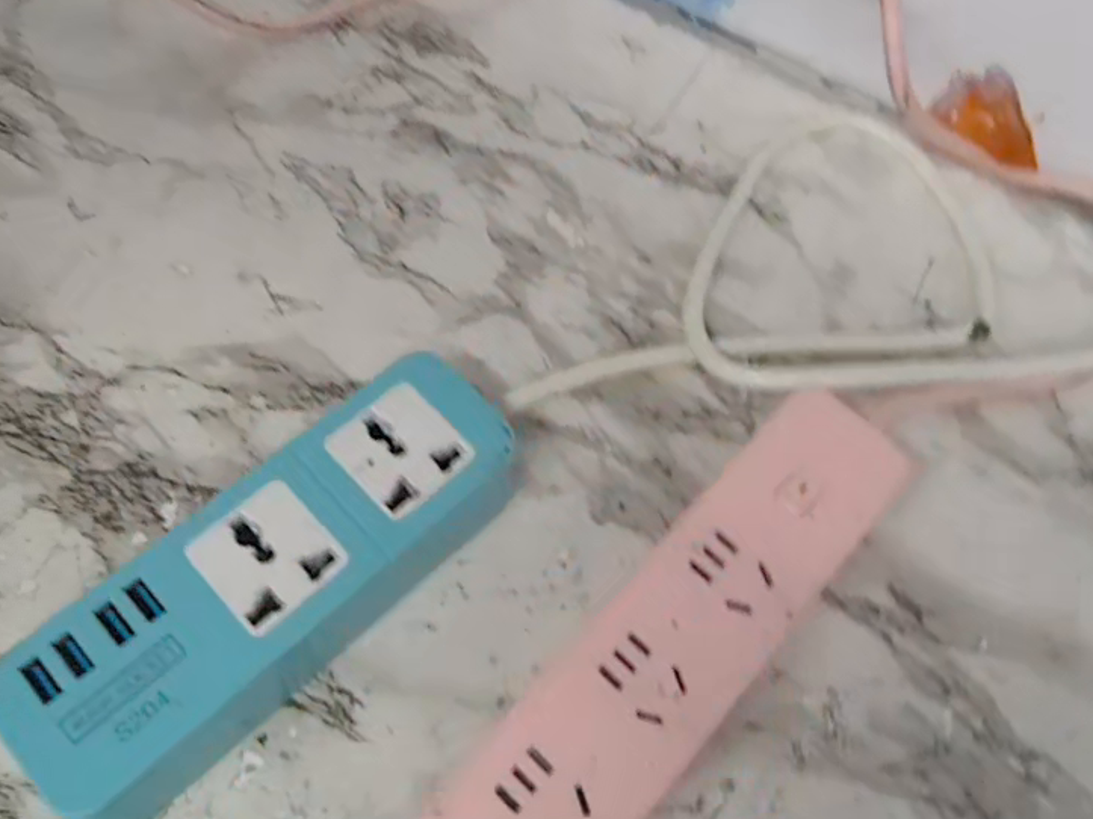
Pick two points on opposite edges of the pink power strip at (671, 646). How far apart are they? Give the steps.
True span ≈ 4.3 cm
Edge pixels: (615, 597), (736, 702)
Span in the image = sqrt((736 - 615)^2 + (702 - 597)^2) = 160 px
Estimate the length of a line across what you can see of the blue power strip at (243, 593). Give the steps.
True span ≈ 15.8 cm
Edge pixels: (31, 778), (476, 391)
Span in the image = sqrt((476 - 31)^2 + (778 - 391)^2) = 590 px
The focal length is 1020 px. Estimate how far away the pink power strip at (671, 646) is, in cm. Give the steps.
Depth = focal length * true span / span in the image = 1020 * 4.3 / 160 = 27.4 cm
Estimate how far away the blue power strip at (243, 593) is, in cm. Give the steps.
Depth = focal length * true span / span in the image = 1020 * 15.8 / 590 = 27.3 cm
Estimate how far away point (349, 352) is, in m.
0.361
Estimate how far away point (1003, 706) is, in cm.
31.9
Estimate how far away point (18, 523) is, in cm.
31.5
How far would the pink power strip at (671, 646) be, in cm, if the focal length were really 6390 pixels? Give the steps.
Depth = focal length * true span / span in the image = 6390 * 4.3 / 160 = 171.7 cm
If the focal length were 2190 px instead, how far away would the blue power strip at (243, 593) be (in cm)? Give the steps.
Depth = focal length * true span / span in the image = 2190 * 15.8 / 590 = 58.6 cm
